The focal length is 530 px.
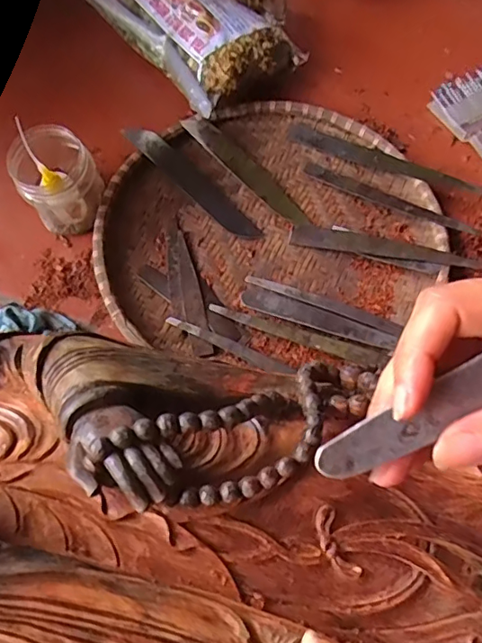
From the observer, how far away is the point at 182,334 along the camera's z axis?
19.55 inches

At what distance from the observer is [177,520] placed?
22.4 centimetres

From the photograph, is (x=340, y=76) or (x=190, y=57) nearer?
(x=190, y=57)

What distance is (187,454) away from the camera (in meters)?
0.24

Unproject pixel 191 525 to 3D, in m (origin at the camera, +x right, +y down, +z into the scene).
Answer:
(-0.021, 0.088, 0.226)

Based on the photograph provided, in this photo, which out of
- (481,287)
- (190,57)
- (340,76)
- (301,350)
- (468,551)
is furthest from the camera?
(340,76)

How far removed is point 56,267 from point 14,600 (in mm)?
396

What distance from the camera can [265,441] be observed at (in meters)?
0.25

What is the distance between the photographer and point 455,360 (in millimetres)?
203

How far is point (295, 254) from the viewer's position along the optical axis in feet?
1.77

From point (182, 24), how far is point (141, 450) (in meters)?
0.53

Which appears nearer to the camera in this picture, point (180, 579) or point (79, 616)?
point (79, 616)

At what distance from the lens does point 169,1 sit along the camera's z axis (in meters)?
0.60

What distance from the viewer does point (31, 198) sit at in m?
0.50

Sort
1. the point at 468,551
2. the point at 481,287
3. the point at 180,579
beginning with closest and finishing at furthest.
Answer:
1. the point at 481,287
2. the point at 180,579
3. the point at 468,551

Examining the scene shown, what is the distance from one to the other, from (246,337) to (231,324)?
1.9cm

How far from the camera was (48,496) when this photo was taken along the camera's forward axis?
0.730ft

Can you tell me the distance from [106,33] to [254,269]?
421 mm

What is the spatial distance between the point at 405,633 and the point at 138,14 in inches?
25.57

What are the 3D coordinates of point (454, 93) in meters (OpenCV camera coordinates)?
(0.247, -0.264, 0.615)

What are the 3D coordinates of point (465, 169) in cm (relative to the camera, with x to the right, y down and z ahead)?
(24.9, -16.8, 58.8)

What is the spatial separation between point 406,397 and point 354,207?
1.342 feet
